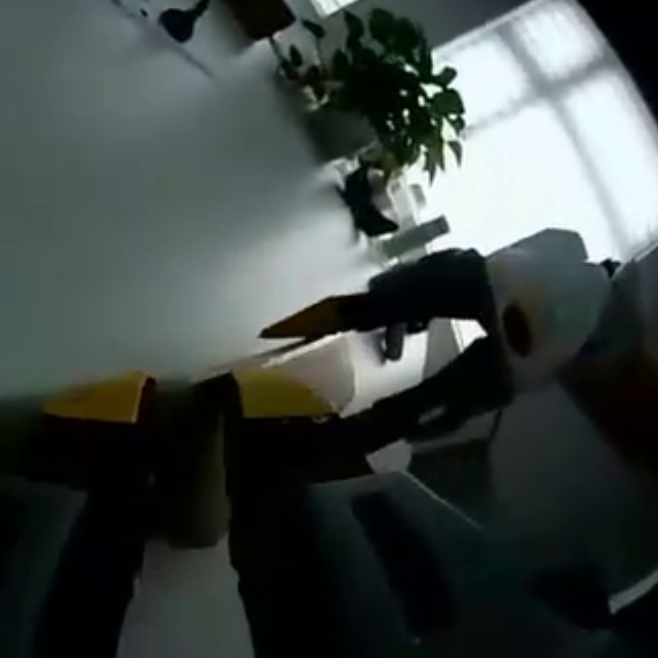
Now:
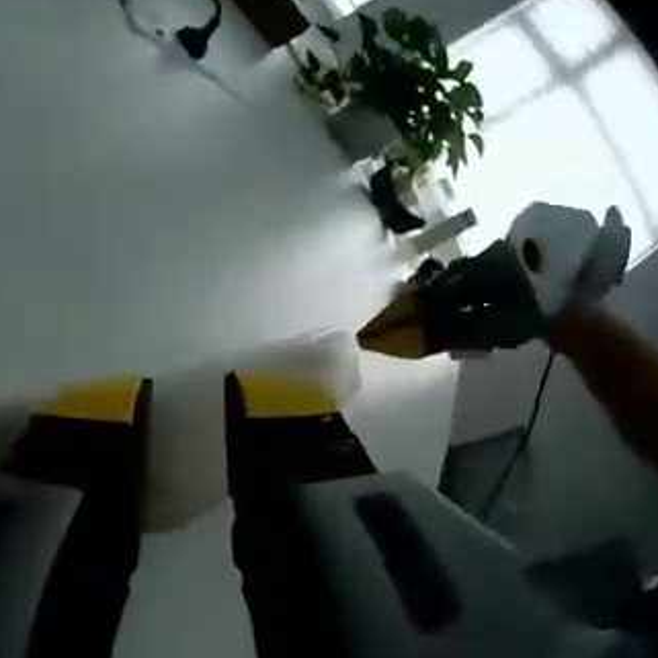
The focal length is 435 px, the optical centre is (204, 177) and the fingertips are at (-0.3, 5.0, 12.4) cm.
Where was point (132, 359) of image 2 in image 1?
[119, 356]
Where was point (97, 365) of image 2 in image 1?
[86, 362]
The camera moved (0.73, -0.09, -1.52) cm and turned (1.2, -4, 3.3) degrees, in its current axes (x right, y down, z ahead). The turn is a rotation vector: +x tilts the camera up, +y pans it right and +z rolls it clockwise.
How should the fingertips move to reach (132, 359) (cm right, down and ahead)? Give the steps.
Same point in image 1: (119, 356)
Lens distortion: too large to triangulate
Depth by eye ≈ 18.0 cm
Right of the camera ≈ -3.2 cm
Down from the camera ≈ 8.1 cm
From the fingertips = (right, down, depth) - fingertips = (-3.2, 8.1, 18.0) - (-0.3, 5.0, 12.4) = (-2.9, 3.1, 5.6) cm
Between the fingers? no
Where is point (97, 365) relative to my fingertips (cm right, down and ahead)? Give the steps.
Same point in image 1: (86, 362)
Lens distortion: too large to triangulate
Depth by eye ≈ 16.4 cm
Right of the camera ≈ -4.4 cm
Down from the camera ≈ 7.8 cm
From the fingertips = (right, down, depth) - fingertips = (-4.4, 7.8, 16.4) - (-0.3, 5.0, 12.4) = (-4.1, 2.8, 4.0) cm
Between the fingers? no
